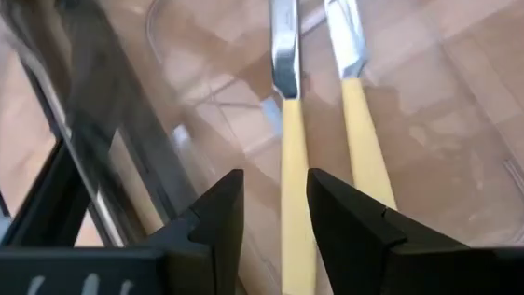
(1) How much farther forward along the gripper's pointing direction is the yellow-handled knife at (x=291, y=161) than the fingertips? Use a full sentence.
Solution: Along the gripper's pointing direction, the yellow-handled knife at (x=291, y=161) lies ahead of the fingertips by 6.9cm.
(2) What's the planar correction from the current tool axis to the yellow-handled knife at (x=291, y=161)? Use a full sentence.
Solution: The in-plane displacement from the gripper axis to the yellow-handled knife at (x=291, y=161) amounts to 1.6cm to the right and 2.4cm down.
